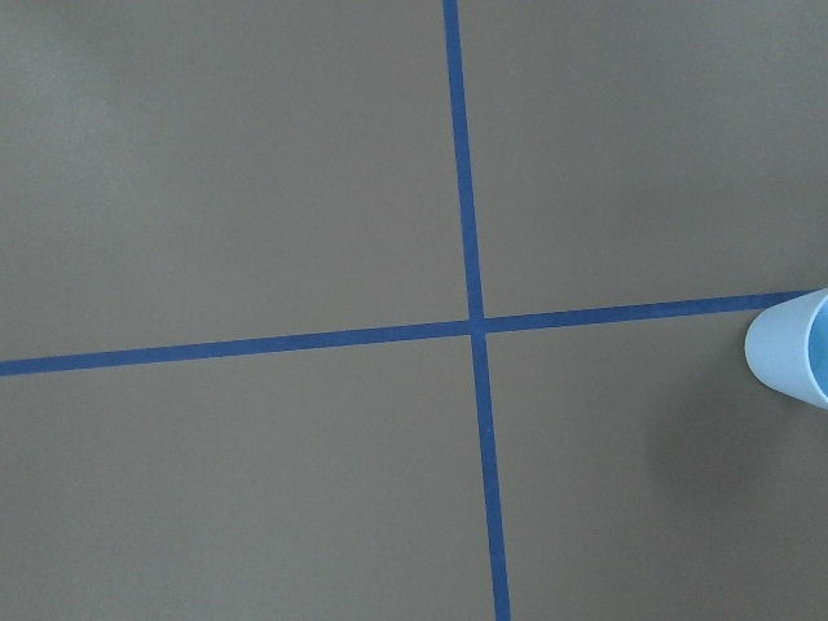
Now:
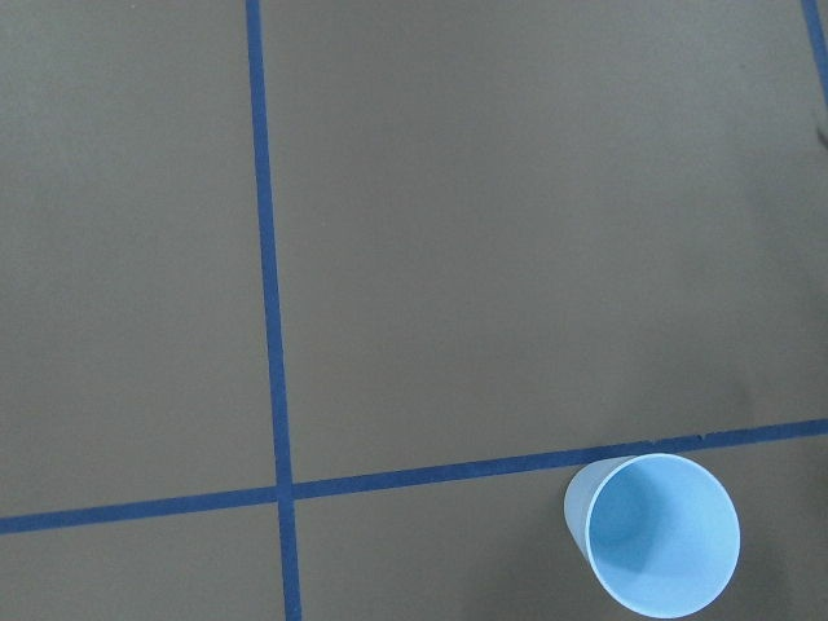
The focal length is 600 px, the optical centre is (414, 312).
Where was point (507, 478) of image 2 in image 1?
[689, 319]
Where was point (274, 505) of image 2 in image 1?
[468, 337]
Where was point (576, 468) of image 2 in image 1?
[756, 312]
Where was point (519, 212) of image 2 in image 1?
[709, 63]
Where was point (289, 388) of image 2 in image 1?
[480, 231]
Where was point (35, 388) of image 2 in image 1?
[242, 226]
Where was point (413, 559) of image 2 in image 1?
[597, 390]
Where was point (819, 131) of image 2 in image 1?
out of view
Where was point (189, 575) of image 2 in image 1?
[391, 397]
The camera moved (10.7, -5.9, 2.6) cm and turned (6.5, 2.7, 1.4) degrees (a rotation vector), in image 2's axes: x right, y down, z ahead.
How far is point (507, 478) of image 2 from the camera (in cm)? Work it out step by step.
Same point in image 1: (689, 319)
Lens distortion: small
Without the rotation = (689, 319) rotated by (-6.5, -2.7, -1.4) degrees = (658, 380)
Shift in x = 658 - 507 = 151 px
Pixels from centre = 658 - 414 = 244 px
Depth = (focal length * move right - pixels from centre * move ahead) / shift = (600 * 10.7 - 244 * 2.6) / 151 = (6420 - 634.4) / 151 = 5785.6 / 151 = 38.3 cm
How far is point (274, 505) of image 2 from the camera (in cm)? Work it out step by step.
Same point in image 1: (468, 337)
Lens distortion: small
Without the rotation = (468, 337) rotated by (-6.5, -2.7, -1.4) degrees = (441, 405)
Shift in x = 441 - 274 = 167 px
Pixels from centre = 441 - 414 = 27 px
Depth = (focal length * move right - pixels from centre * move ahead) / shift = (600 * 10.7 - 27 * 2.6) / 167 = (6420 - 70.2) / 167 = 6349.8 / 167 = 38.0 cm
